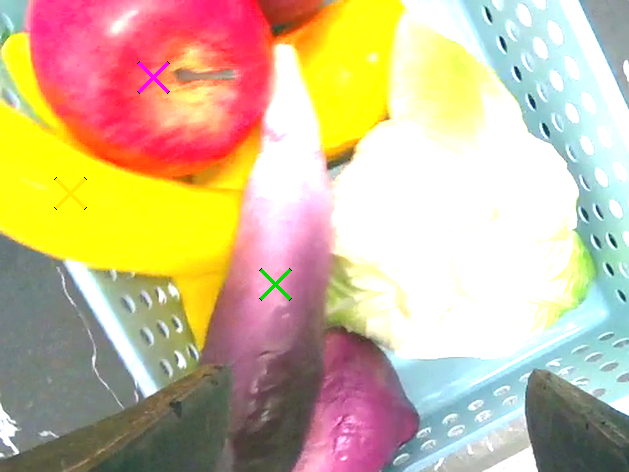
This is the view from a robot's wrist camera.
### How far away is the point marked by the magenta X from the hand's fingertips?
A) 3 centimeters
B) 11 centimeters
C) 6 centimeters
B

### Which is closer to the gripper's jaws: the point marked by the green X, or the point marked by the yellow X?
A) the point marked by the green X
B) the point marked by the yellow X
A

